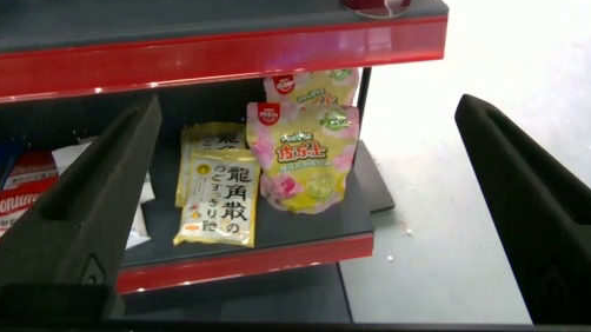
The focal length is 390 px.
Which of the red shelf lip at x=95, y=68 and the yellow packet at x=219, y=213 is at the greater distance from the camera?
the yellow packet

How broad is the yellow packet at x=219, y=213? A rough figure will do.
~12 cm

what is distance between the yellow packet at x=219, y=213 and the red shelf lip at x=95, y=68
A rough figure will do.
~41 cm

